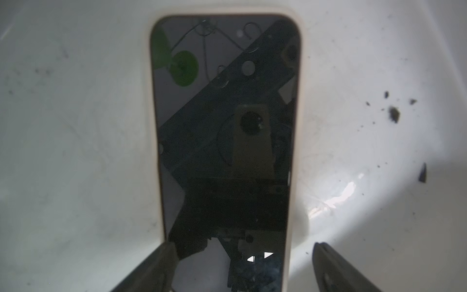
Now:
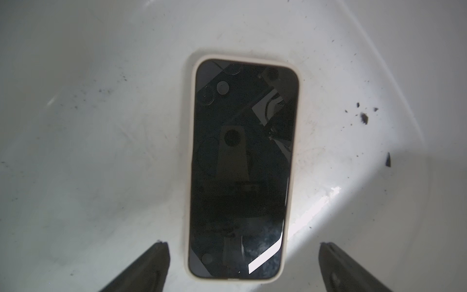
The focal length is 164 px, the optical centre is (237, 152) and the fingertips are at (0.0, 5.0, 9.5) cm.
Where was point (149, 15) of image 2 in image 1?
out of view
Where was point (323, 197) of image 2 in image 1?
[327, 218]
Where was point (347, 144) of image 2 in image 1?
[365, 150]
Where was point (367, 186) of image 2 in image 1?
[388, 207]
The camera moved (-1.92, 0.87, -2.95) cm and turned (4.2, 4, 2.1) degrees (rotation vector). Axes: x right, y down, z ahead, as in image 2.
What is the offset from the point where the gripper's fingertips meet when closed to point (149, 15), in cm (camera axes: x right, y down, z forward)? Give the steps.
Match in image 1: out of view, so can't triangulate
Estimated depth ≈ 10.3 cm
Right of the camera ≈ -5.6 cm
Down from the camera ≈ -8.1 cm
From the fingertips = (right, down, depth) − fingertips = (-5.6, -8.1, 10.3) − (0.0, 5.0, 9.5) = (-5.6, -13.1, 0.8) cm
Between the fingers? no
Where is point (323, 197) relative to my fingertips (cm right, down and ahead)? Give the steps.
Match in image 1: (327, 218)
Lens distortion: small
Corrected for the turn = (327, 218) rotated by (-4.2, -4, -2.1) degrees = (318, 227)
Shift in y = 227 − 197 = 30 px
Pixels from centre = 227 − 152 = 75 px
Depth = (focal length × move down − pixels from centre × move ahead) ÷ shift = (164 × 0.87 − 75 × (-2.95)) ÷ 30 = (142.68 − (-221.25)) ÷ 30 = 363.93 ÷ 30 = 12.1 cm
Right of the camera ≈ 6.3 cm
Down from the camera ≈ 3.1 cm
From the fingertips = (right, down, depth) − fingertips = (6.3, 3.1, 12.1) − (0.0, 5.0, 9.5) = (6.3, -1.9, 2.6) cm
Between the fingers? no
